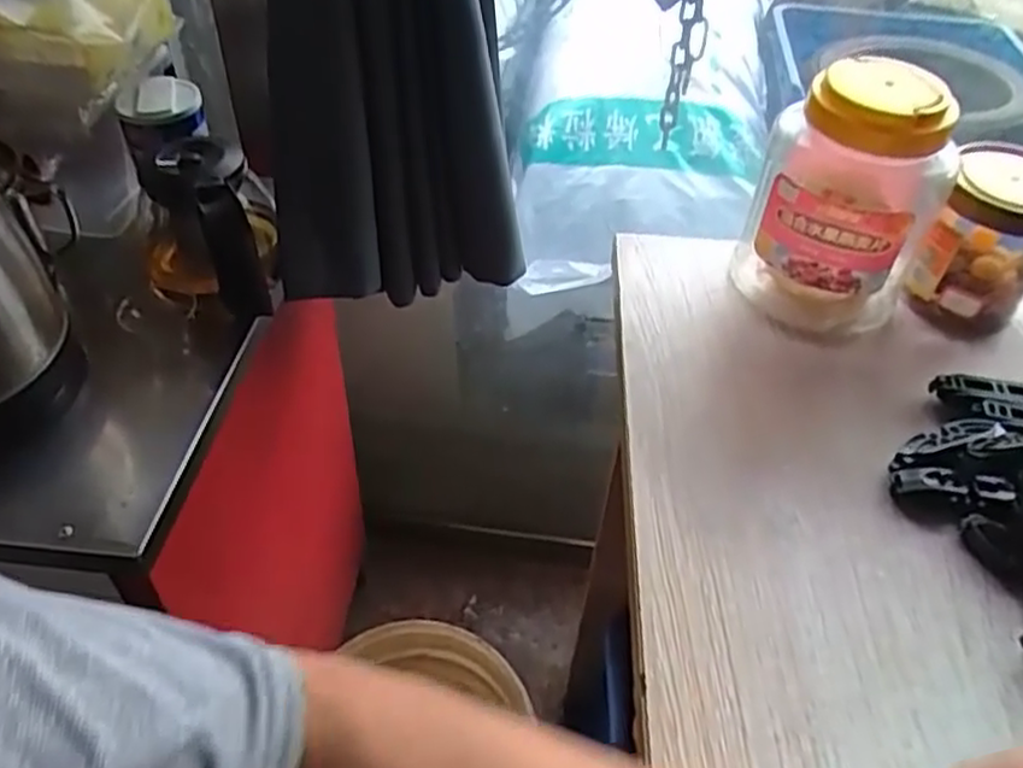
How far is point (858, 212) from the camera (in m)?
0.51
